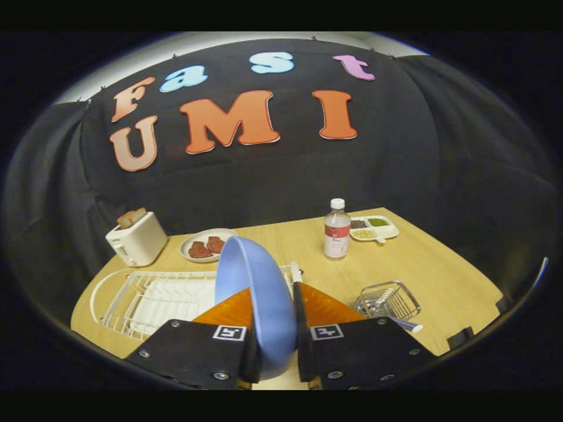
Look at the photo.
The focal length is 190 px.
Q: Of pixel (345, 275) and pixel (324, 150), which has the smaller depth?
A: pixel (345, 275)
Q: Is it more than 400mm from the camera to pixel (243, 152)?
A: yes
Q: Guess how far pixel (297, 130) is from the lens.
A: 629mm
